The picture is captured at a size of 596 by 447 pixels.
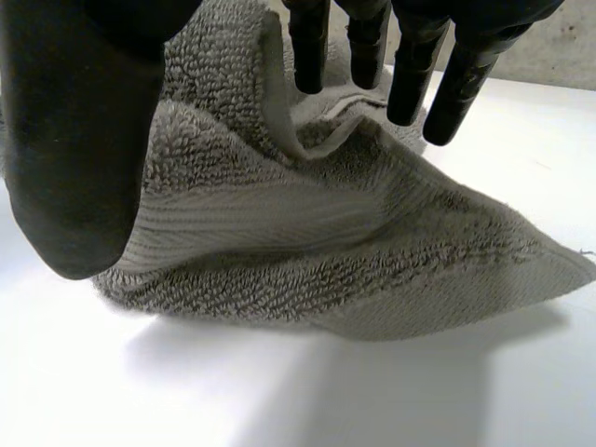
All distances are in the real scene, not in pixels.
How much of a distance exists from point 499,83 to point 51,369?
63.8 cm

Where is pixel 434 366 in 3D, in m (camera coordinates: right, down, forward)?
(0.050, 0.052, 0.130)

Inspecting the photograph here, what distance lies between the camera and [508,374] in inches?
5.05

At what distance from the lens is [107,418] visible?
0.377 ft

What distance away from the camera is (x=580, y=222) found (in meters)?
0.215

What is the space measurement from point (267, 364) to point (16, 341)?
9.5cm

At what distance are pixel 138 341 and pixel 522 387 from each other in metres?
0.138

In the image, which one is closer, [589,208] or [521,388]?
[521,388]

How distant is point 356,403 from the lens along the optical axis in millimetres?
120

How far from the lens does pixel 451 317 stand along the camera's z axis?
0.139 metres

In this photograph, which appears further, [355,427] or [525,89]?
[525,89]

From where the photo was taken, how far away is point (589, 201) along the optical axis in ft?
0.765

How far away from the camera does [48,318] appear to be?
5.67 inches

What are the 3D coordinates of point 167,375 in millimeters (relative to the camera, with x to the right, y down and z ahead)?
(-44, 54, 127)

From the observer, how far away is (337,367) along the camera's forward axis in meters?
0.130

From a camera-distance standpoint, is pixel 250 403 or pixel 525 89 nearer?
pixel 250 403

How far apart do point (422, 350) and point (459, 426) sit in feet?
0.087

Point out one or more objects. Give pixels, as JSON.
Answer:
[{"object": "towel", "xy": [307, 242]}]
